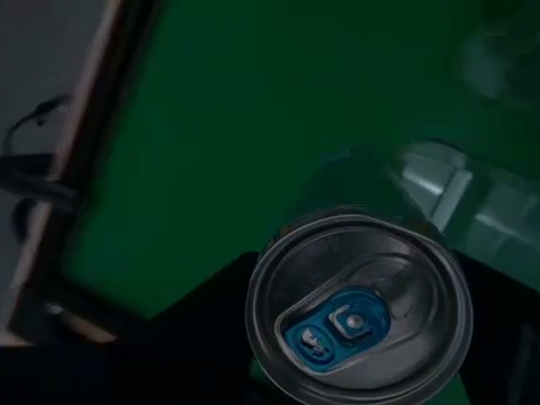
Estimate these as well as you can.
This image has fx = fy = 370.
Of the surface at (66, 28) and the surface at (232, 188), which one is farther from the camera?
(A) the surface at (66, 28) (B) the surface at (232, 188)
A
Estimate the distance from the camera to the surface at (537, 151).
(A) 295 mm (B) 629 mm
A
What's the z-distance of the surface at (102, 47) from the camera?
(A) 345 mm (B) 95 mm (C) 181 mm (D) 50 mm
A
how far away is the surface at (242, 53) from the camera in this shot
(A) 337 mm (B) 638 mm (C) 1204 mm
A
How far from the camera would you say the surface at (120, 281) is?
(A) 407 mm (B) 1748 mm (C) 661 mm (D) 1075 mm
A
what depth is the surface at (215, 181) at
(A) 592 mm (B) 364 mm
B
